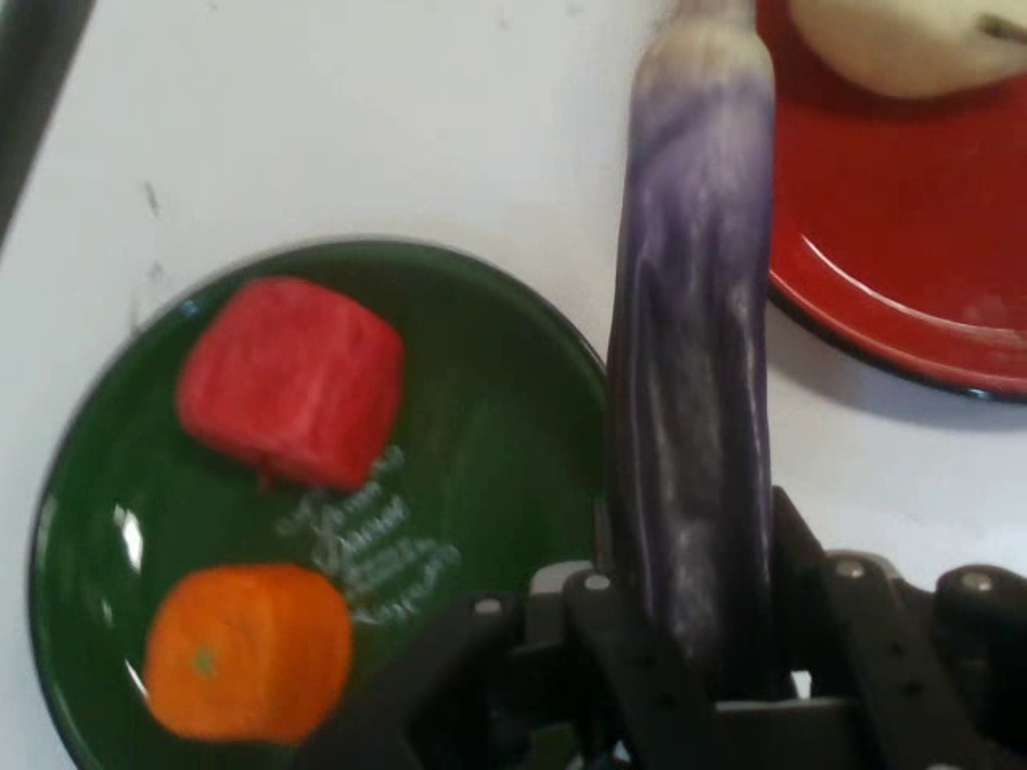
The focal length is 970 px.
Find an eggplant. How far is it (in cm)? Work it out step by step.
Location: (686, 525)
Edge pixels: (608, 349), (764, 348)
Apparent size = sqrt((764 - 608)^2 + (349 - 348)^2) = 156 px
Actual size ≈ 2.6 cm
Distance from the camera = focal length * actual size / apparent size = 970 * 2.6 / 156 = 16.2 cm
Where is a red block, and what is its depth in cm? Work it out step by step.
Location: (291, 384)
Edge pixels: (202, 335), (392, 425)
Apparent size = sqrt((392 - 202)^2 + (425 - 335)^2) = 210 px
Actual size ≈ 7.3 cm
Distance from the camera = focal length * actual size / apparent size = 970 * 7.3 / 210 = 33.7 cm
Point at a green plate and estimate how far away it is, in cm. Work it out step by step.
Location: (483, 490)
Edge pixels: (38, 665), (555, 311)
Apparent size = sqrt((555 - 38)^2 + (665 - 311)^2) = 627 px
Actual size ≈ 22.2 cm
Distance from the camera = focal length * actual size / apparent size = 970 * 22.2 / 627 = 34.3 cm
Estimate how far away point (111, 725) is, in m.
0.35
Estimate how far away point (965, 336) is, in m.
0.34
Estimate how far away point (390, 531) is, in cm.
35.8
